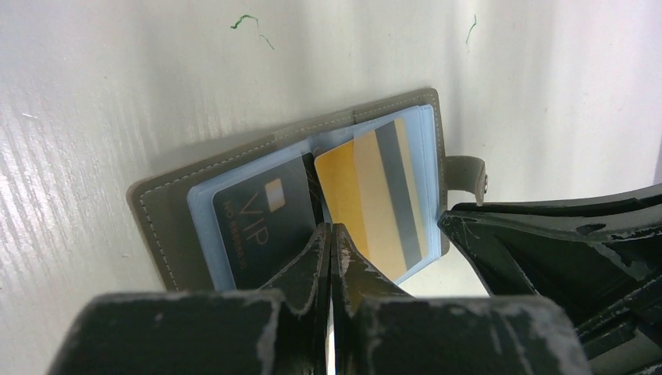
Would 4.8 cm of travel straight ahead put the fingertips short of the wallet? no
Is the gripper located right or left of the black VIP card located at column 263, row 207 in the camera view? right
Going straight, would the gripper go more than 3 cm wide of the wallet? no
